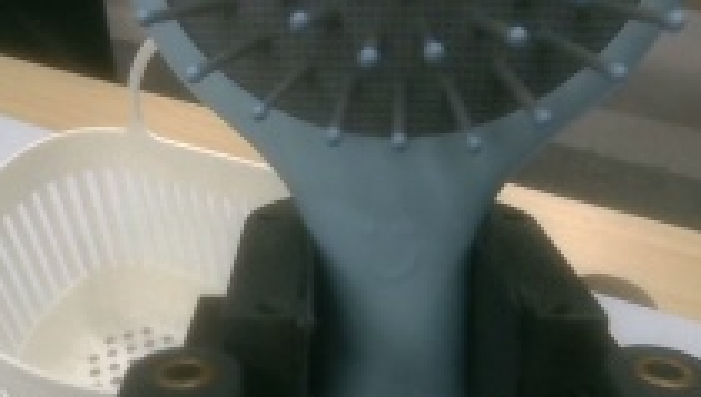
In camera coordinates, the brush handle at 392,308 has a depth of 8.9 cm.
Between point 278,231 and the basket at 98,291, the one that comes first in depth is point 278,231.
The distance between the lens and point 262,245 is 9.0 cm.
